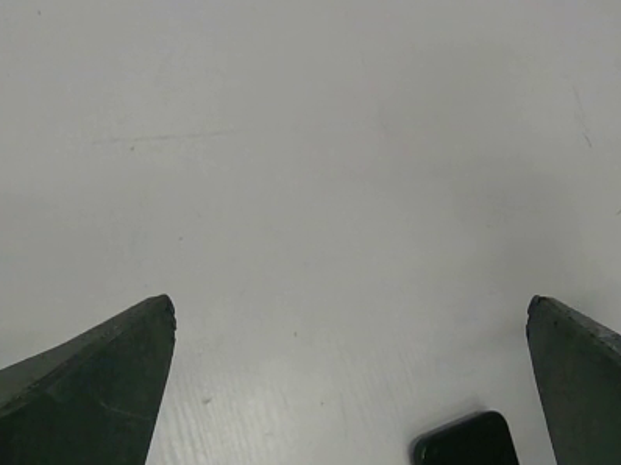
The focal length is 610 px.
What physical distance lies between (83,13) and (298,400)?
23.4cm

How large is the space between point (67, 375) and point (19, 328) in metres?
0.197

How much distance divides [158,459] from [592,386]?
22.8cm

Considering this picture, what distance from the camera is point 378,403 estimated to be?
34.3 centimetres

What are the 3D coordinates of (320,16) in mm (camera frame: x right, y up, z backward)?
(7, 144, -410)

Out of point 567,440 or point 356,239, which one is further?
point 356,239

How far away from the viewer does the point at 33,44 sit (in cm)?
31.5

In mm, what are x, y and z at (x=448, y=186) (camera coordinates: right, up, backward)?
(96, 32, -418)

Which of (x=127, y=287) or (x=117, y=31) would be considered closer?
(x=127, y=287)

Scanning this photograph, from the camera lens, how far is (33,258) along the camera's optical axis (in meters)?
0.285

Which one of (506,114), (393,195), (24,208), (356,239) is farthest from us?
(506,114)

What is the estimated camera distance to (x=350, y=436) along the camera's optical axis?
329 mm

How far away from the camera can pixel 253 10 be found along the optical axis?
386 millimetres

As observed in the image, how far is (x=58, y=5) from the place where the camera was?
32.7 centimetres

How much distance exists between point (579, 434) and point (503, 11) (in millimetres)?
471

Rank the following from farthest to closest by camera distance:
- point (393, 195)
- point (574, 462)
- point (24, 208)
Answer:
point (393, 195) > point (24, 208) > point (574, 462)

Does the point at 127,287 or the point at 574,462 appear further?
the point at 127,287

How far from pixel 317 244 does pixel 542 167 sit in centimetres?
22.1

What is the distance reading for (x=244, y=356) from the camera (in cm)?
31.6

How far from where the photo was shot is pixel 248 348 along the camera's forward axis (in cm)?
31.8

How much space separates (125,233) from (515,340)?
0.851 feet

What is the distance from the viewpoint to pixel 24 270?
0.924 feet

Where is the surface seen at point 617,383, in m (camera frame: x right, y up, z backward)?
(0.049, -0.024, -0.094)
